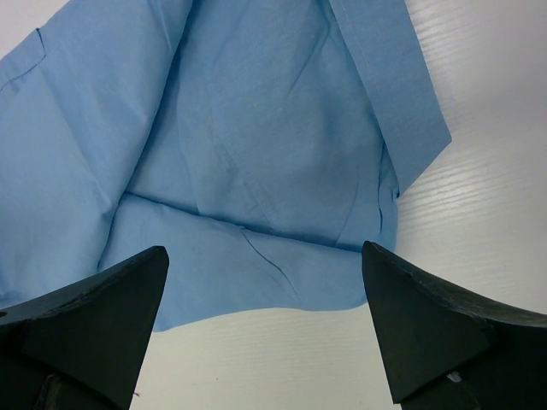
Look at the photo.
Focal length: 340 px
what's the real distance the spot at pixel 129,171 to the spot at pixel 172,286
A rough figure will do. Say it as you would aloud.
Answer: one hundred six millimetres
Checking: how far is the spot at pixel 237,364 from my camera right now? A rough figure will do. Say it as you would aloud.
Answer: three hundred sixteen millimetres
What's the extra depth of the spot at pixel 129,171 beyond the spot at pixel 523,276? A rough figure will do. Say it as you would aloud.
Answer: forty-three millimetres
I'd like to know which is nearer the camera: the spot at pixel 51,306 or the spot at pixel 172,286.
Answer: the spot at pixel 51,306
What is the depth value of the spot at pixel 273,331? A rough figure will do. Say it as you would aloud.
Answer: two hundred ninety-two millimetres
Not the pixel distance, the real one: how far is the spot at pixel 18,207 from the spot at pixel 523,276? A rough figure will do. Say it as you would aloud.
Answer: four hundred twenty millimetres
